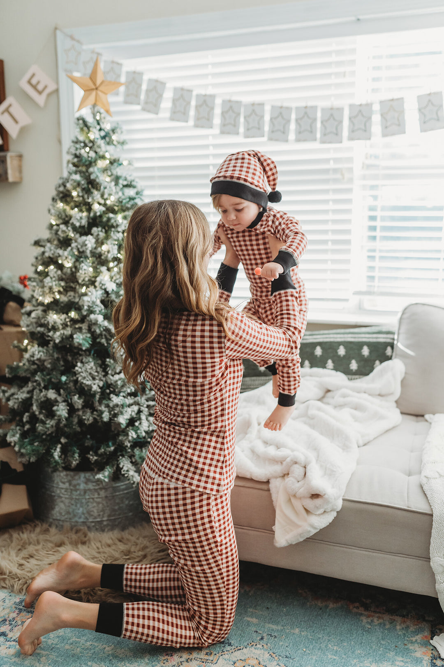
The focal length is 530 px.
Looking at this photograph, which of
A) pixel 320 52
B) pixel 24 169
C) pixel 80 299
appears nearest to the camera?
pixel 80 299

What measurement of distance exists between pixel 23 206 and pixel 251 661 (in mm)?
2513

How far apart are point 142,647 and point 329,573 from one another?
2.02 feet

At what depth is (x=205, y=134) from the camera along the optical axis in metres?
2.68

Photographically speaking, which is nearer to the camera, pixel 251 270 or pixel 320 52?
pixel 251 270

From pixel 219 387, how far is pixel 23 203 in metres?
2.13

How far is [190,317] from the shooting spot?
1310mm

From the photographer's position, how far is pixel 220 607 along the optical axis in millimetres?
1494

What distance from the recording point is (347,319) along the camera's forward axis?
8.42 feet

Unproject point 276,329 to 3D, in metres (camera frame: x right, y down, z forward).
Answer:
(0.14, -0.01, 1.35)

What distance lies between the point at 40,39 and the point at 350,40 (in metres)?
1.59

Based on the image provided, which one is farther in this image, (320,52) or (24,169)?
(24,169)

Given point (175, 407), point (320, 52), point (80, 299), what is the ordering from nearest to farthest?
point (175, 407)
point (80, 299)
point (320, 52)

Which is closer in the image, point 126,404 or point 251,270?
point 251,270

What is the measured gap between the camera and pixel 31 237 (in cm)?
298

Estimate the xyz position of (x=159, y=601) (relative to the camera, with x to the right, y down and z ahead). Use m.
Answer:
(-0.20, 0.86, 1.70)

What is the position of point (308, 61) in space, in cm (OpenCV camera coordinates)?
(40, -125, 243)

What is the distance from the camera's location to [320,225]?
99.9 inches

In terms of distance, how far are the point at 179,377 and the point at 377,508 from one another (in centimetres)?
75

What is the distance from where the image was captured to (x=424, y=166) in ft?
7.70

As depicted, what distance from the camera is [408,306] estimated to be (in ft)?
7.47

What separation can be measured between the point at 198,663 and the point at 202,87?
2.43 m

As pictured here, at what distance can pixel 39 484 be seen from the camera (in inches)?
88.0
